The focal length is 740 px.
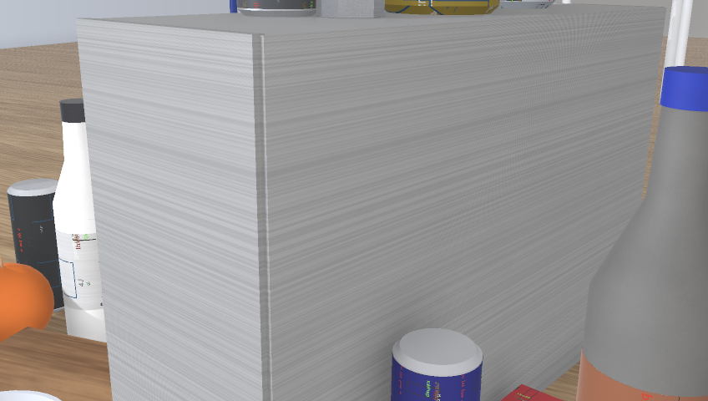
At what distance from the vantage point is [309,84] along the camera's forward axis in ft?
1.155

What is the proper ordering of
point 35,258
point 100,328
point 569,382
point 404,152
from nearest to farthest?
point 404,152
point 569,382
point 100,328
point 35,258

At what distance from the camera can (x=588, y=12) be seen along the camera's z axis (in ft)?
1.830

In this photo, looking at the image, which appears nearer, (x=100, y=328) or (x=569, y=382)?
(x=569, y=382)

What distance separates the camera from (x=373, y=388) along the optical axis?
44.4 cm

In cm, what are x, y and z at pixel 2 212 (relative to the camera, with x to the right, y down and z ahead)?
(-52.0, 1.8, 109.1)

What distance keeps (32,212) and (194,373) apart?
402 mm

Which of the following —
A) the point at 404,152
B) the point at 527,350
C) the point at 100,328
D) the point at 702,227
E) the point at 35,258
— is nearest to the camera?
the point at 702,227

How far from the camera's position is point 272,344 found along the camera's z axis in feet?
1.213

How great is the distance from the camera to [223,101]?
1.141 feet

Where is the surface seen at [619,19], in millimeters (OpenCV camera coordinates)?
(215, -147, 600)

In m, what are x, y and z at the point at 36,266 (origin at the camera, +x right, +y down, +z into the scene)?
(-0.323, 0.068, 0.752)

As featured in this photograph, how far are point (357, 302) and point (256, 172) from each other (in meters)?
0.112

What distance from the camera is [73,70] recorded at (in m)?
2.650

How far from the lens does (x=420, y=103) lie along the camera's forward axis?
421 mm

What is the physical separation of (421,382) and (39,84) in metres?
2.205

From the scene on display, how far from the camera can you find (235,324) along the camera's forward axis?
1.245ft

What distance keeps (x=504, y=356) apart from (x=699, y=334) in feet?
0.771

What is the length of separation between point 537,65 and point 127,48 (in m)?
0.276

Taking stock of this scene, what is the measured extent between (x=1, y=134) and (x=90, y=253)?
1095mm

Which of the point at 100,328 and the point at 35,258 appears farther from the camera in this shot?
the point at 35,258

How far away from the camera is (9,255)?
92.9cm
